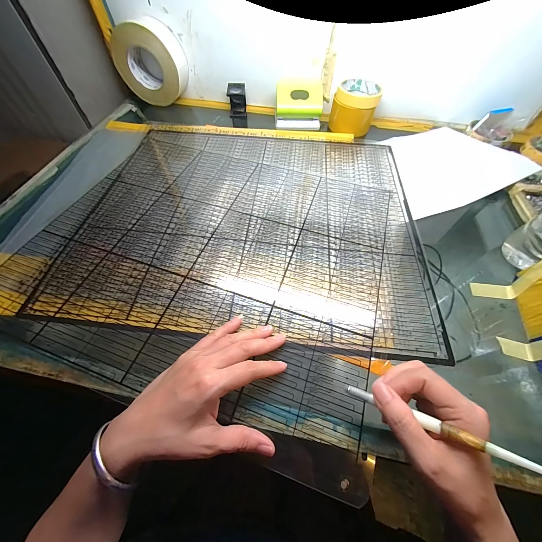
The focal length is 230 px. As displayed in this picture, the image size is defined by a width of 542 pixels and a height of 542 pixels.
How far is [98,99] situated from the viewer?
0.75 m

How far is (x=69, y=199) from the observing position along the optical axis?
1.301 feet

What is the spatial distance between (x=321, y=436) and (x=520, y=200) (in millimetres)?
501

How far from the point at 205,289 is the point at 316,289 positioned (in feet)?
0.47

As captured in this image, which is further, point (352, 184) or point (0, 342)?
point (352, 184)

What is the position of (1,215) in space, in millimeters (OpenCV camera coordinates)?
(-437, -90, 381)

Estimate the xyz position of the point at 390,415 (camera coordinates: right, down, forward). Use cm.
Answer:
(9.4, 11.4, 18.4)

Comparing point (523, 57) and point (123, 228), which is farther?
point (523, 57)

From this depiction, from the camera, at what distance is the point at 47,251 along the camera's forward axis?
0.33m

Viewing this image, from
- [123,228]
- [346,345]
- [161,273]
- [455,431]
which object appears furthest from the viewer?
[123,228]

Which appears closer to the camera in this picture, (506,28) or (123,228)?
(123,228)

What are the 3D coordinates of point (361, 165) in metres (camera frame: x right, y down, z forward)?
(0.174, -0.205, 0.453)

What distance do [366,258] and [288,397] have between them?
208mm

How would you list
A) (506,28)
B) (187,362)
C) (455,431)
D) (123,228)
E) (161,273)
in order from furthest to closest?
(506,28) > (123,228) > (161,273) > (187,362) > (455,431)

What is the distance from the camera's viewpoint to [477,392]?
1.283 ft

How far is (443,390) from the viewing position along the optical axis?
187 millimetres

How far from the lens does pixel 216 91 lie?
1.910 ft

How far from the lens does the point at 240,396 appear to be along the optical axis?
24.0 cm

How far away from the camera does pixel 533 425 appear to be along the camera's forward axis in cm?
37.3

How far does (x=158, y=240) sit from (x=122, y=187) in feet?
0.51

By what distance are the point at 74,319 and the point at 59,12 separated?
800 millimetres

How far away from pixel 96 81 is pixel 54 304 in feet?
2.59

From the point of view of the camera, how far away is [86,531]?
0.19 meters
